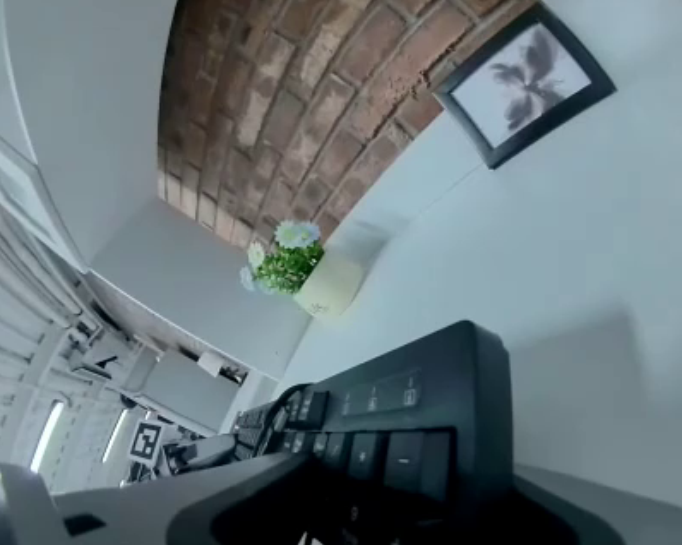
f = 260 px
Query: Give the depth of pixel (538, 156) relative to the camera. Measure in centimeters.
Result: 20.1 cm.
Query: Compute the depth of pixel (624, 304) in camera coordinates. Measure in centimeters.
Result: 7.5 cm.
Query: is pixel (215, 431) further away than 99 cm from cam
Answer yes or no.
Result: Yes.
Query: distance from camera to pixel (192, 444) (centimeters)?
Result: 29.2 cm.
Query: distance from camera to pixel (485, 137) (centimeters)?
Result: 25.1 cm.
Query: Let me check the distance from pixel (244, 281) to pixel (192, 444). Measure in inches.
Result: 9.5 in.
